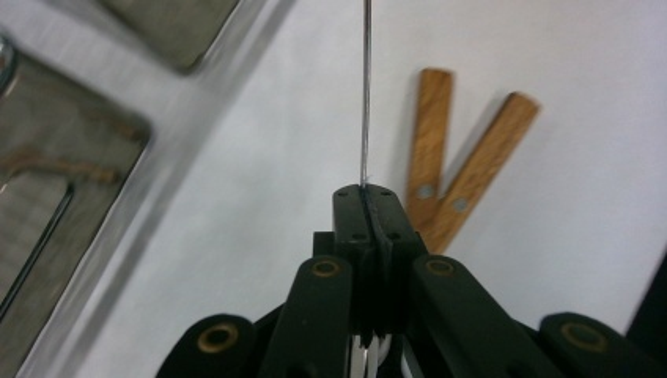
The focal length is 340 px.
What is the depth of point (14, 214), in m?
0.164
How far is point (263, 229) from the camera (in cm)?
16.6
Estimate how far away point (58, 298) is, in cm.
15.9
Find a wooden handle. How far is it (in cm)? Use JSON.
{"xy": [436, 82], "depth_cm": 16.0}
